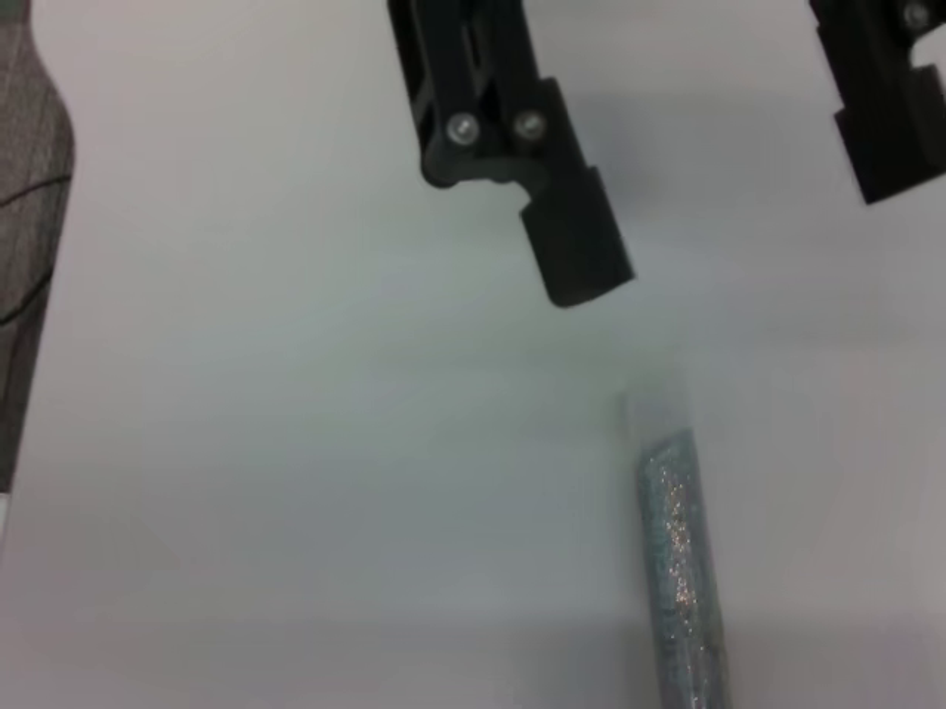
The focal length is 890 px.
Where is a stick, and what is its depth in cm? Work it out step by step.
Position in the image: (679, 593)
Opposite edges: (645, 544), (707, 536)
Size in the image = √((707 - 645)² + (544 - 536)²) = 63 px
Physical size ≈ 1.4 cm
Distance = focal length × physical size / size in the image = 890 × 1.4 / 63 = 19.8 cm
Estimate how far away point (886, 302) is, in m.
0.230
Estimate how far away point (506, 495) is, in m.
0.217
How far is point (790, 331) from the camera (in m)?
0.229
